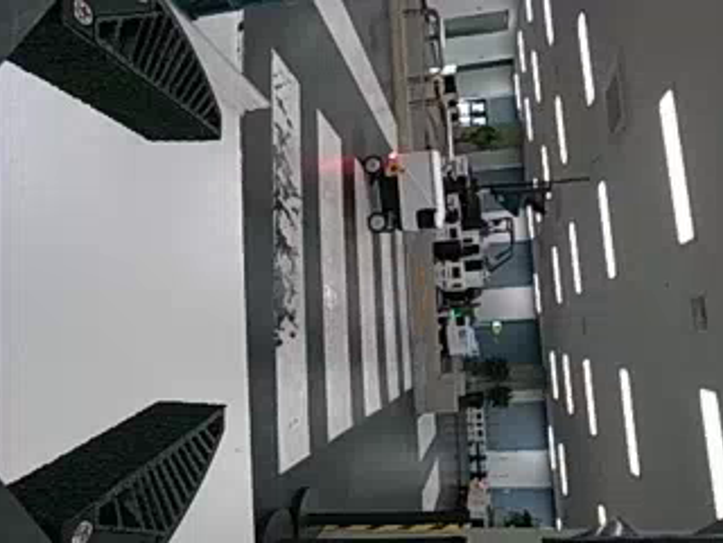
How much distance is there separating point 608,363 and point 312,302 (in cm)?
525.5

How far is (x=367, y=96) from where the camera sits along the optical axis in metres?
5.118

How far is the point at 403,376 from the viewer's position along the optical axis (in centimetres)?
571.3

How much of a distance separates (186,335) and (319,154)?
9.851ft

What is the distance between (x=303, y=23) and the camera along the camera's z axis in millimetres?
3316

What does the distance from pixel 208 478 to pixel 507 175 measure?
13.966 m

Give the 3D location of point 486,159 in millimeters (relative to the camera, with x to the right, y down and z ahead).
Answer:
(3495, -3117, 13383)

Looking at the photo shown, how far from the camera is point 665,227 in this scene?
4.186 m

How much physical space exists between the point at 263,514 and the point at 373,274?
2.778 metres

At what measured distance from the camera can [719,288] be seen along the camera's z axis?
3.245 metres

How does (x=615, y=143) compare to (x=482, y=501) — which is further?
(x=482, y=501)

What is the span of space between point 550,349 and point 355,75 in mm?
10017

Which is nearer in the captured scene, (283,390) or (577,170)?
(283,390)

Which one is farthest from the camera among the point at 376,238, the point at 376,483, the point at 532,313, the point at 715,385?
the point at 532,313

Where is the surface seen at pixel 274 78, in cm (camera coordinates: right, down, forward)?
(-47.5, -107.0, 275.3)

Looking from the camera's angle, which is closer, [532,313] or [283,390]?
[283,390]

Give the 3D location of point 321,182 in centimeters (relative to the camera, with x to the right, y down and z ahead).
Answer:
(-26.6, -61.8, 343.2)

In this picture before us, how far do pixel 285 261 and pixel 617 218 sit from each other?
14.956 ft

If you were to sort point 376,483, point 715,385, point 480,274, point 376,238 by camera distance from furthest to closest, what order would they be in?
point 480,274 > point 376,238 > point 376,483 > point 715,385

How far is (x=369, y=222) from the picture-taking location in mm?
4685

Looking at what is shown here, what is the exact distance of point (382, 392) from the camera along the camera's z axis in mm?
4718

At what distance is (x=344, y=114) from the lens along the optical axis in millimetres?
4168

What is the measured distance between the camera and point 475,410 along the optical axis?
45.881 ft
